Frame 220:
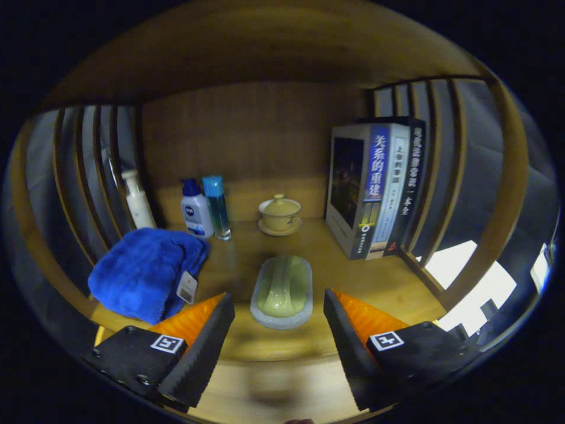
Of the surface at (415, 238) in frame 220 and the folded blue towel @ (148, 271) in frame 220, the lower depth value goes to the folded blue towel @ (148, 271) in frame 220.
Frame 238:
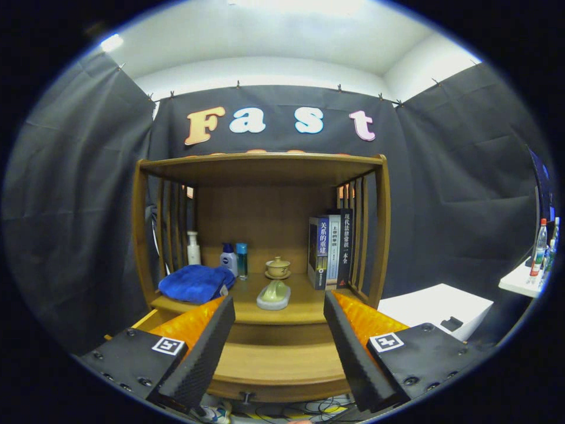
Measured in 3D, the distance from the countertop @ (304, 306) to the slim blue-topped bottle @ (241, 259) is 31 cm.
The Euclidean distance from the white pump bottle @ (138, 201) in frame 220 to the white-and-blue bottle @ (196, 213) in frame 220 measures 14 cm.
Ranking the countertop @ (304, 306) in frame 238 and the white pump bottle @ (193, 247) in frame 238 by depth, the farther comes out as the white pump bottle.
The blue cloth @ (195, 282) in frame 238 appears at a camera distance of 45 cm.
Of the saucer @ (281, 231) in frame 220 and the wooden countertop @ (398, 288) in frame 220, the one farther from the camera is the saucer.
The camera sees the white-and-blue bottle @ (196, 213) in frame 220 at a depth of 37 cm.
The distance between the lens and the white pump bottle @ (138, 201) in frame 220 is 33 cm.
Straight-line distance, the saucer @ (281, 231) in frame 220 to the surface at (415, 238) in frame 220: 27 cm.
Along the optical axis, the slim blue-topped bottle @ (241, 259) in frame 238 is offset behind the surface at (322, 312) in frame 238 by 26 cm.
